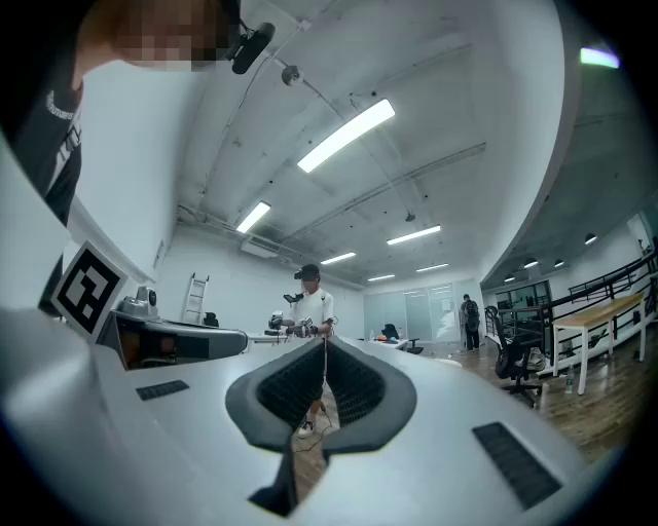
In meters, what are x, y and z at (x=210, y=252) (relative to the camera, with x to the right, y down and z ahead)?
(-3.069, -0.239, 3.541)

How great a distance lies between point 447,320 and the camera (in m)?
5.03

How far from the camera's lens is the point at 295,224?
3.94m

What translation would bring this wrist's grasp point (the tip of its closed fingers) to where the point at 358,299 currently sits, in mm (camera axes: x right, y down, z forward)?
(1700, 1974, 7849)

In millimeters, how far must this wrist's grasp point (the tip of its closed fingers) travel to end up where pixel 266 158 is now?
2738

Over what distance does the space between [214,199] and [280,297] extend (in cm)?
336.8

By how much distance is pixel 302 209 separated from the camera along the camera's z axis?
11.087 feet

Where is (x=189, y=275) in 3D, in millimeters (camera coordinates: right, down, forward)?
(-3323, 357, 3043)

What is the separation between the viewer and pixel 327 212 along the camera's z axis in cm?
347.9

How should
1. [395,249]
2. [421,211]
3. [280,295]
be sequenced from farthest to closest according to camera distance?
1. [395,249]
2. [280,295]
3. [421,211]

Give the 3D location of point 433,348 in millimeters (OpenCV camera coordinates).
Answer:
(3564, 2921, 4145)

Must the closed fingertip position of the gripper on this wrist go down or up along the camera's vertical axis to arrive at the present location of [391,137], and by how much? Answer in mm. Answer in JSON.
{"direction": "up", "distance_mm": 1849}

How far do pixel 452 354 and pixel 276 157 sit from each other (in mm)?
5913

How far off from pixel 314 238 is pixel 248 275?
7.850 ft

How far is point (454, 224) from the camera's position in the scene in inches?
152.99

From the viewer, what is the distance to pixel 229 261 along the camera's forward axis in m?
3.91

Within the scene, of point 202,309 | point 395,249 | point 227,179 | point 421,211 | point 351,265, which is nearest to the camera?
point 227,179

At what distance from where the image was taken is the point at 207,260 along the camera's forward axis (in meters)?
3.45

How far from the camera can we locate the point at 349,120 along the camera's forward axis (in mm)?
1193

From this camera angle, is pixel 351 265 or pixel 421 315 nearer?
pixel 421 315

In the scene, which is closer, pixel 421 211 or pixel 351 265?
pixel 421 211

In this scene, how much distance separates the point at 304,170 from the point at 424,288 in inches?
266.16

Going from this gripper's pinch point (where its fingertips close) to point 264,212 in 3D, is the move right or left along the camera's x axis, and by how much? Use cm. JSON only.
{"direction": "left", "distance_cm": 106.4}

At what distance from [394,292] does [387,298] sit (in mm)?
470

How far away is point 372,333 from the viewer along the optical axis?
243.3cm

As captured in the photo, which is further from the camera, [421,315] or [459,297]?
[421,315]

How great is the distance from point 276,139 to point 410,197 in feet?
9.76
